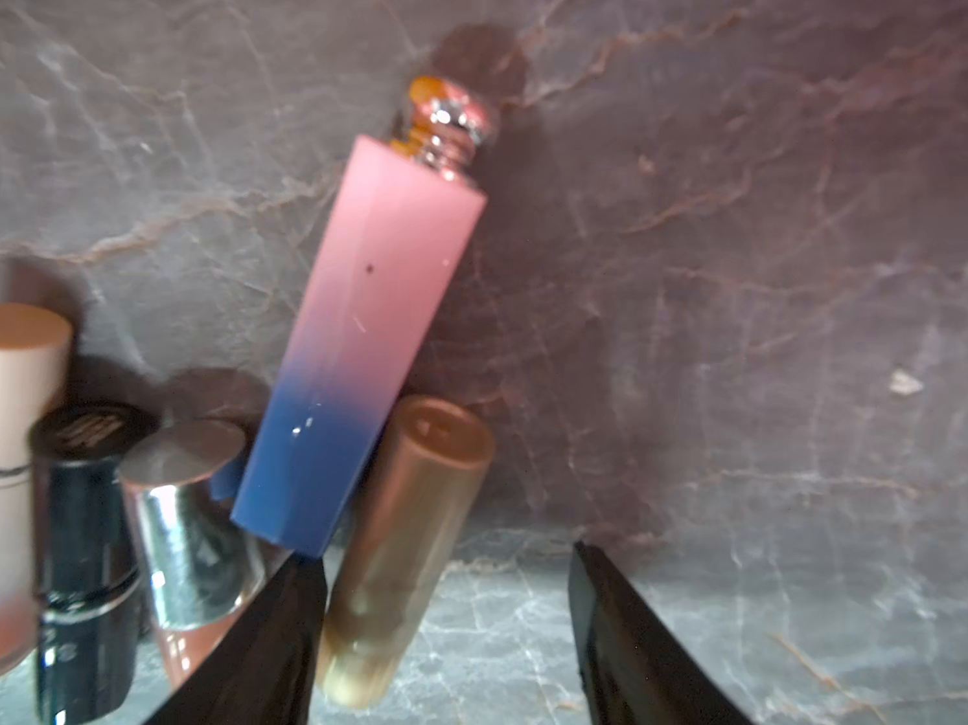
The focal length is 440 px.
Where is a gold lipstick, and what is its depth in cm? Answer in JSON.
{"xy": [420, 487], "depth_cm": 7.8}
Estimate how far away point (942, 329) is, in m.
0.079
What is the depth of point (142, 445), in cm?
8.9
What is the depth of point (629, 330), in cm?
8.4
